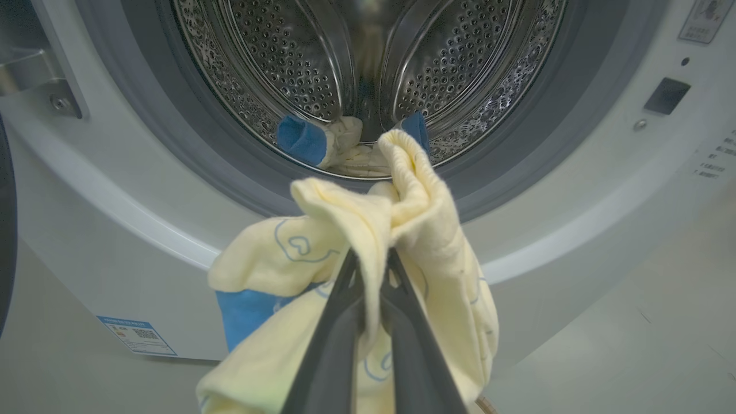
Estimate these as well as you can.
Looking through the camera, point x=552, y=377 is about 49.7 cm away.
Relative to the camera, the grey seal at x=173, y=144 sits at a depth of 19.9 cm.
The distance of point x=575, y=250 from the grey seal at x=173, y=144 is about 34.5 cm.
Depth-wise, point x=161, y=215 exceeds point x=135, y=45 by 5.6 cm.
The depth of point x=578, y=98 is 18.4 cm.
